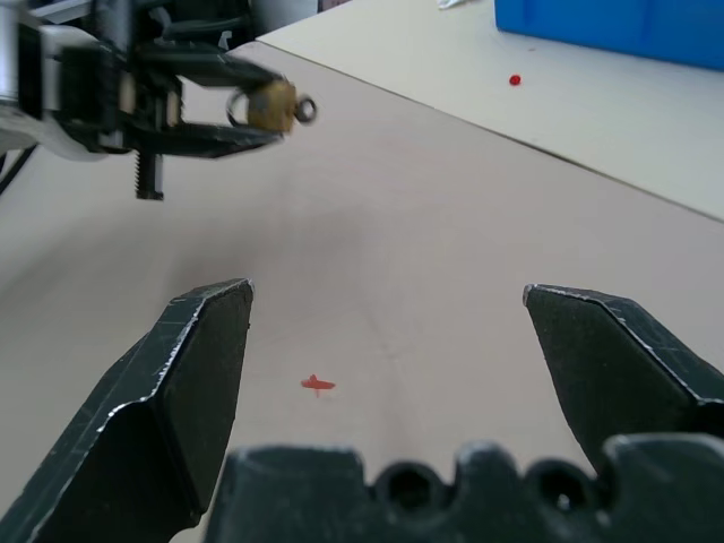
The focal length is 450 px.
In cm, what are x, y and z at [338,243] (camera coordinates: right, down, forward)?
(-1.2, -1.6, 27.6)

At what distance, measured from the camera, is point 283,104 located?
0.23 m

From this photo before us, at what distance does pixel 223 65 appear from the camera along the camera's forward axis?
222mm

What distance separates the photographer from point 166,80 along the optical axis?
22.9 centimetres

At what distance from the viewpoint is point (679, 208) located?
244 millimetres

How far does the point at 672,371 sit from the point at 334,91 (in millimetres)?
446

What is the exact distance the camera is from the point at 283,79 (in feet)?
0.76

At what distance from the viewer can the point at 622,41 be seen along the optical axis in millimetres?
386

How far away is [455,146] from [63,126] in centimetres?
24.7

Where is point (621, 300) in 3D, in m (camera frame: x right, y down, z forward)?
(0.045, 0.005, 0.076)

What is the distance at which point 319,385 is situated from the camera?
207 mm

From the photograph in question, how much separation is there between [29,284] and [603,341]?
0.35 meters

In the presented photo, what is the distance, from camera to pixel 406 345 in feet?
0.70

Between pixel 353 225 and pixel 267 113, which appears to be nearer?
pixel 267 113

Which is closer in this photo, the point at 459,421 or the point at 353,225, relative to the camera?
the point at 459,421

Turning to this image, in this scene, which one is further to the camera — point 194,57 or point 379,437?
point 194,57

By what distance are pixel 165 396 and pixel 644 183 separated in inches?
11.43

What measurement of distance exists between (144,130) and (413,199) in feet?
0.53

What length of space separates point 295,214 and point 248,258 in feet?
0.15

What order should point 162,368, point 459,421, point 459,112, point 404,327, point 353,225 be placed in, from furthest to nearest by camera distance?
point 459,112 > point 353,225 > point 404,327 > point 459,421 > point 162,368

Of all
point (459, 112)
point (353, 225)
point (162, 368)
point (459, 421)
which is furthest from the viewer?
point (459, 112)

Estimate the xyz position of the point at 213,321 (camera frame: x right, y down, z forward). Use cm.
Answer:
(-2.5, 0.9, 7.6)

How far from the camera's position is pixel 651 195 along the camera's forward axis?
25.6cm
